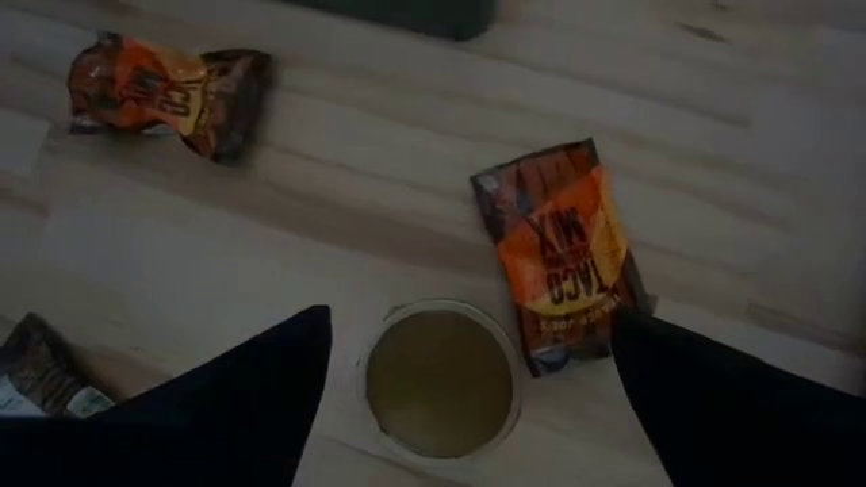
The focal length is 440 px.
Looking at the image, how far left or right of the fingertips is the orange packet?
Right: 2.4 in.
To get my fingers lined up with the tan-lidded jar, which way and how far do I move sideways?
Left: 0.4 in.
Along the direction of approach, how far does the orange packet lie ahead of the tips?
5.3 in.
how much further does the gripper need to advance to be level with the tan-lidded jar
1.3 in.
